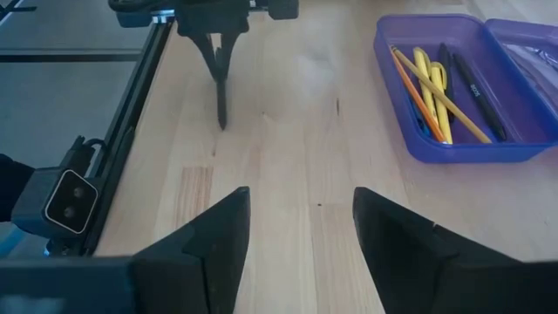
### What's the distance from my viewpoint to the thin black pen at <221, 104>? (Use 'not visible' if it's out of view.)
32.7 centimeters

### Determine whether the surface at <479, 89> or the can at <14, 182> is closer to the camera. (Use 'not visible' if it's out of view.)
not visible

